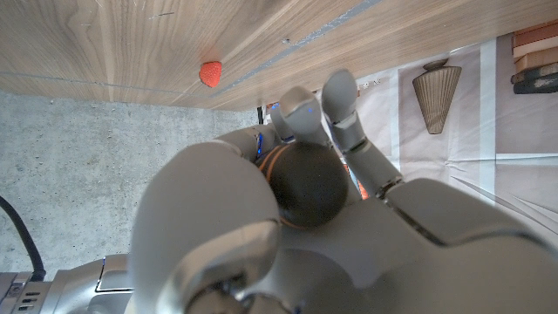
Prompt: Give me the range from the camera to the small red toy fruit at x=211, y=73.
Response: Estimated at 38.1 cm.

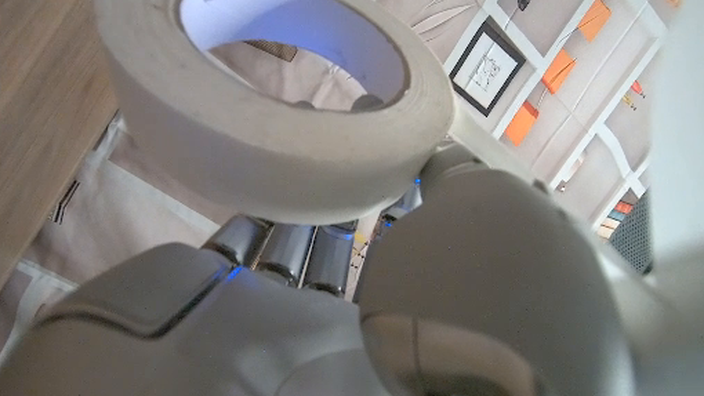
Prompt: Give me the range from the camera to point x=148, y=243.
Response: Estimated at 44.9 cm.

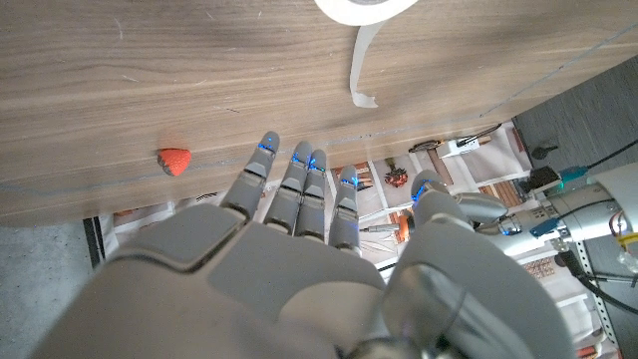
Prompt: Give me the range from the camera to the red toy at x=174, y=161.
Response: Estimated at 36.7 cm.

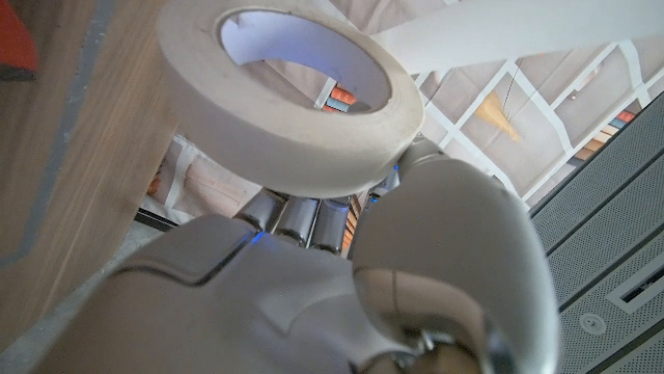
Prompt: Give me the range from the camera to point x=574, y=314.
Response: Estimated at 97.3 cm.

